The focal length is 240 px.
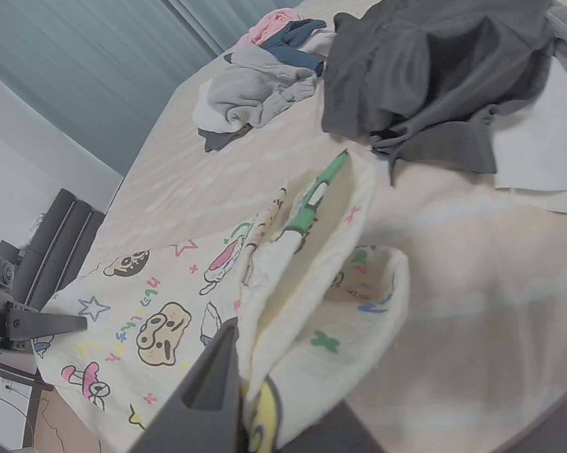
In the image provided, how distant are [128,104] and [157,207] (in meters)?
1.616

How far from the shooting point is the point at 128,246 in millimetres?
479

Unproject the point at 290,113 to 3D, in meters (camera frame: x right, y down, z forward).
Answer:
(0.015, -0.194, 0.393)

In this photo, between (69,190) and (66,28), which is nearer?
(66,28)

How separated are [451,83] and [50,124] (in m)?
2.623

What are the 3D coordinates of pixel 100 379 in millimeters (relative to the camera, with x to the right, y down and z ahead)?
(-127, 118, 132)

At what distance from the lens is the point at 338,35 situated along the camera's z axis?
14.99 inches

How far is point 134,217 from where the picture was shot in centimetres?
54.4

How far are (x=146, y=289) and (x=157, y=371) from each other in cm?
6.3

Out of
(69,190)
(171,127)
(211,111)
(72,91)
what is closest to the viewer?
(211,111)

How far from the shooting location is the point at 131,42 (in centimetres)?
107.0

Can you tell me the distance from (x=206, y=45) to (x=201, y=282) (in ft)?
5.173

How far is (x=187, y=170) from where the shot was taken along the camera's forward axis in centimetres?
50.1

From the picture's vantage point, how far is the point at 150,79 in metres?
1.329

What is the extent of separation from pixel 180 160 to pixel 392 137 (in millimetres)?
506

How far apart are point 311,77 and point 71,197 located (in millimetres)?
2245

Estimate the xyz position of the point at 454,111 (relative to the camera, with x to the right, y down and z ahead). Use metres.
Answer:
(0.126, -0.077, 0.144)

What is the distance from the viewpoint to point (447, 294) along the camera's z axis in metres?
0.166

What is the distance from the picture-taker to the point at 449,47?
0.395 feet

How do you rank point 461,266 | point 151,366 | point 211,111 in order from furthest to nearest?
point 211,111 → point 461,266 → point 151,366

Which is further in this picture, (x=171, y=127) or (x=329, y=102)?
(x=171, y=127)

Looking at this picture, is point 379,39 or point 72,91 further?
point 72,91

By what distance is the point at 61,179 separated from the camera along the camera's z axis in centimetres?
152.2
